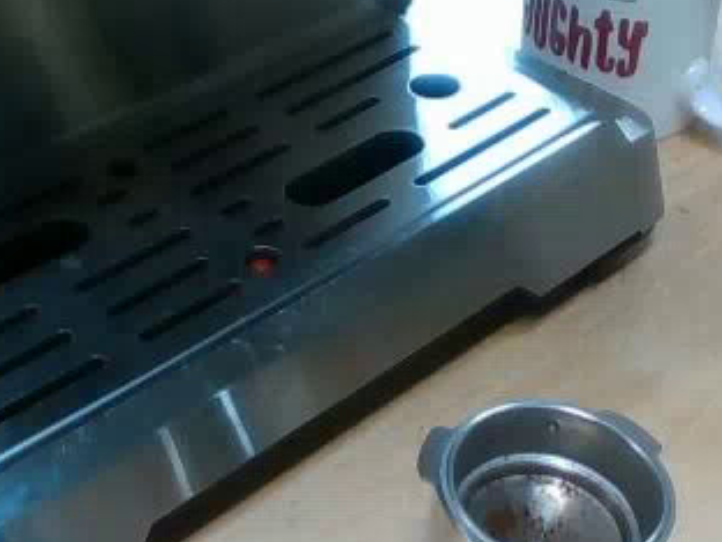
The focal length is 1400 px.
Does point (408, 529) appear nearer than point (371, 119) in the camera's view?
Yes

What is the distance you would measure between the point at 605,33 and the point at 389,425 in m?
0.20

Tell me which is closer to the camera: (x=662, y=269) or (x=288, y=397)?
(x=288, y=397)

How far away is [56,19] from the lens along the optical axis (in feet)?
1.50

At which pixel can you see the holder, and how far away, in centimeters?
(547,519), 35.6 centimeters

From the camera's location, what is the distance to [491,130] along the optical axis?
0.48 m

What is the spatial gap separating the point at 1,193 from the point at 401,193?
127mm

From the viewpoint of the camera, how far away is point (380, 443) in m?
0.44

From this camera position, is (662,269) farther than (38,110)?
Yes

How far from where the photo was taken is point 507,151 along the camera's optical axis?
47.3cm

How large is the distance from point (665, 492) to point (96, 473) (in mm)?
146

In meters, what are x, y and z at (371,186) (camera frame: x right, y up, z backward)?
(0.003, 0.027, -0.459)

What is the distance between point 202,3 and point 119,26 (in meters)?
0.03

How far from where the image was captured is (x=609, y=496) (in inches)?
14.18

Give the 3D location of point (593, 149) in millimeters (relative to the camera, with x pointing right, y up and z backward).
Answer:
(80, 42, -480)

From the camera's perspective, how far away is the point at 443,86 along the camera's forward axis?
1.693 ft

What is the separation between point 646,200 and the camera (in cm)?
50.3

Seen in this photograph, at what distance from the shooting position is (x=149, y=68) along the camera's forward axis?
0.49 metres
